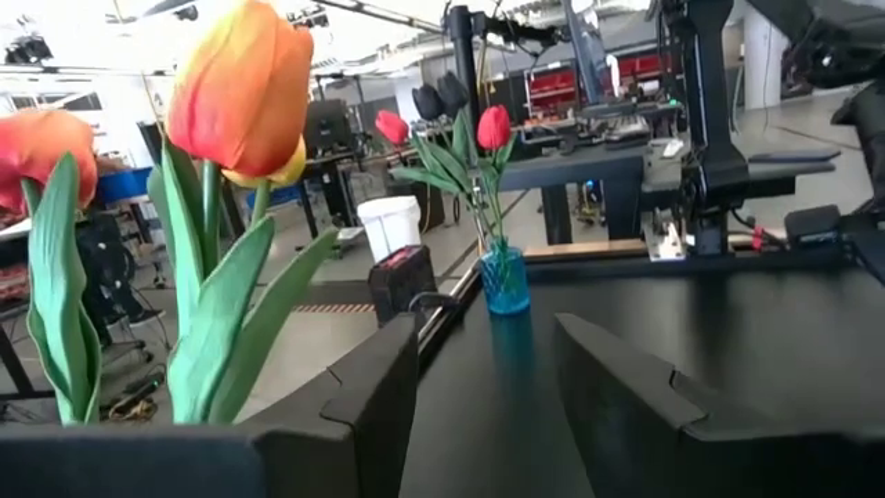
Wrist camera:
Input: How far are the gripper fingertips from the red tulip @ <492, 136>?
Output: About 0.388 m.
